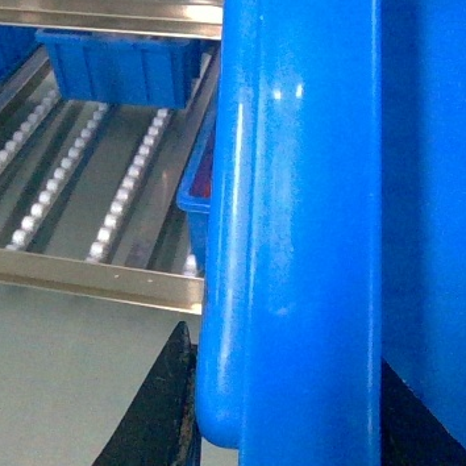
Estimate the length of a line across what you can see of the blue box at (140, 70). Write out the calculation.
True size ≈ 31.8 cm
Opposite edges: (53, 65), (195, 74)
Size in pixels = √((195 − 53)² + (74 − 65)²) = 142 px
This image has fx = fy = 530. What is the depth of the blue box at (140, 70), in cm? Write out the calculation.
Distance from the camera = focal length × true size / size in pixels = 530 × 31.8 / 142 = 118.7 cm
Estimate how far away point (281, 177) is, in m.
0.07
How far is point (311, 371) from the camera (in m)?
0.06
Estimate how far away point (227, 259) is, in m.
0.07
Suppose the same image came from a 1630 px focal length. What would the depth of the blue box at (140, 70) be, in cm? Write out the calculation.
Distance from the camera = focal length × true size / size in pixels = 1630 × 31.8 / 142 = 365.0 cm
